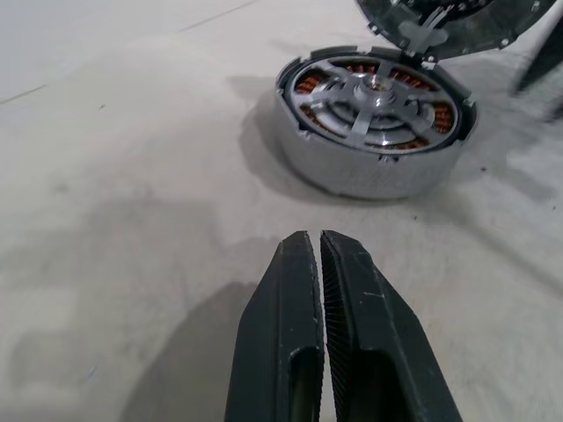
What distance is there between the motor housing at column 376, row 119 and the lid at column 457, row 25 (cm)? About 5.2 centimetres, straight-line.
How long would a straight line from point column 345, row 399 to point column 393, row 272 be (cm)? About 6.8 centimetres apart.
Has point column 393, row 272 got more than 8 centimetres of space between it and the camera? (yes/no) Yes.
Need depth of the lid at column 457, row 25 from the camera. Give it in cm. Roughly 14.6 centimetres from the viewpoint.
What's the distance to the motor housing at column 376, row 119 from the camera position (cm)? The depth is 15.1 centimetres.
